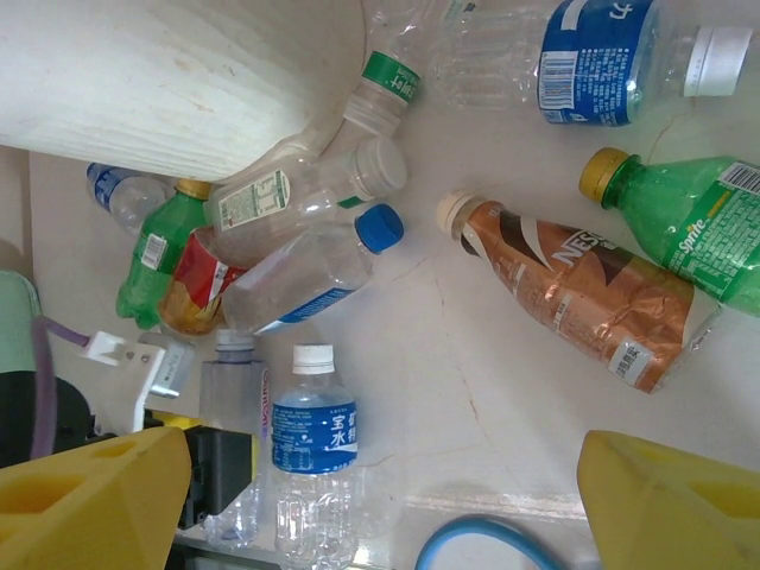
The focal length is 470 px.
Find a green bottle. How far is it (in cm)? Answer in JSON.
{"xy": [692, 210], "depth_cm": 20.9}
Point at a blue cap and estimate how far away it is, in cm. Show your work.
Location: (378, 226)
Endpoints: (368, 209), (390, 246)
Size in pixels = √((390 − 368)² + (246 − 209)²) = 43 px
True size ≈ 2.9 cm
Depth = focal length × true size / size in pixels = 470 × 2.9 / 43 = 31.7 cm
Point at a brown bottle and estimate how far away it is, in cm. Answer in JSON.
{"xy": [624, 309], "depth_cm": 21.7}
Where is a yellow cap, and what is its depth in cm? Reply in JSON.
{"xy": [606, 163], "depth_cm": 24.9}
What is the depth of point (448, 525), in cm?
32.2
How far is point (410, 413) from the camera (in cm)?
34.4
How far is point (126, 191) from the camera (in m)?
0.46
